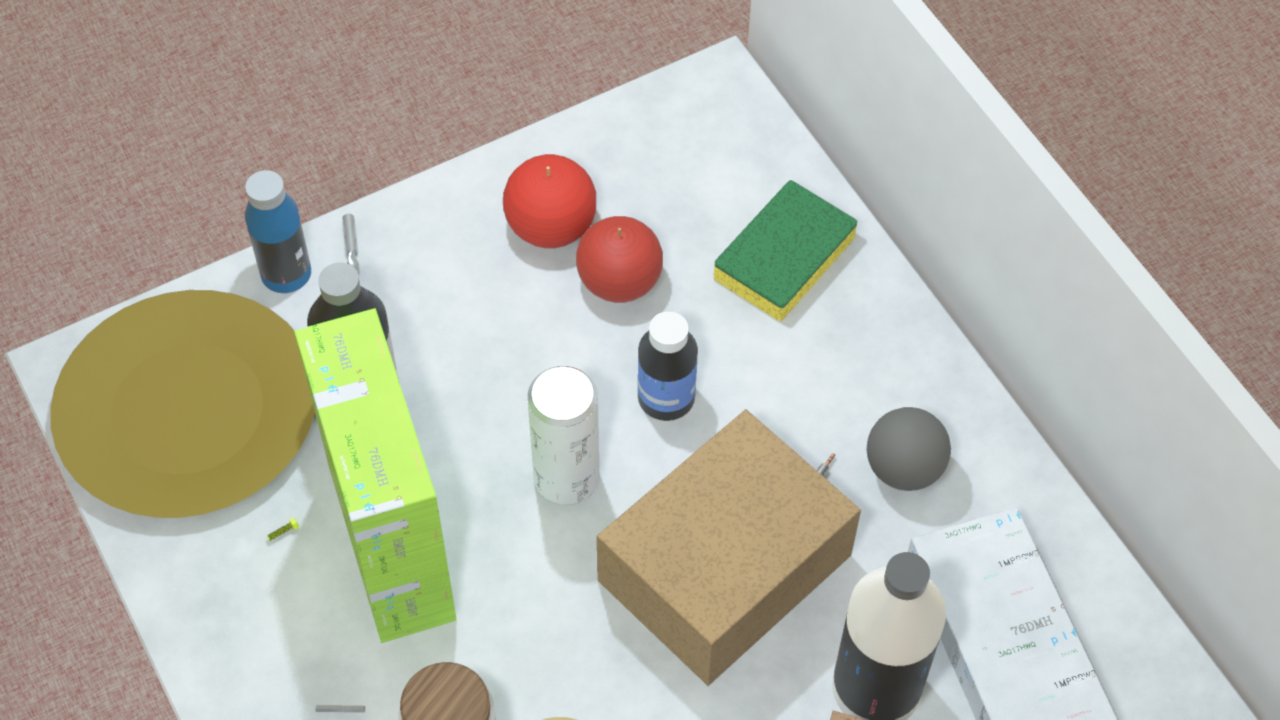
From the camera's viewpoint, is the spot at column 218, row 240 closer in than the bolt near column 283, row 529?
no
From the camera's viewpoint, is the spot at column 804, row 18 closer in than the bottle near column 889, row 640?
no
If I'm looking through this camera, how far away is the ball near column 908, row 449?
1.59m
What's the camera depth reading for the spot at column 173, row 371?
1.69m
